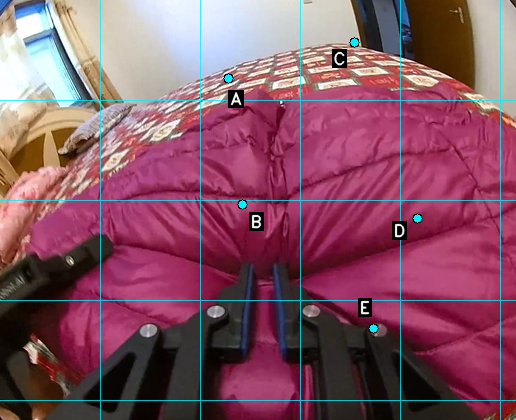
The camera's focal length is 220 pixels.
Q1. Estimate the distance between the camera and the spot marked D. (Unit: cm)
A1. About 9.2 cm

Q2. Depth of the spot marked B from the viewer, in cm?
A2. About 13.1 cm

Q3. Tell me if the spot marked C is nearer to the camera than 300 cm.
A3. Yep

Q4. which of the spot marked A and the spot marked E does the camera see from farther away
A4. The spot marked A

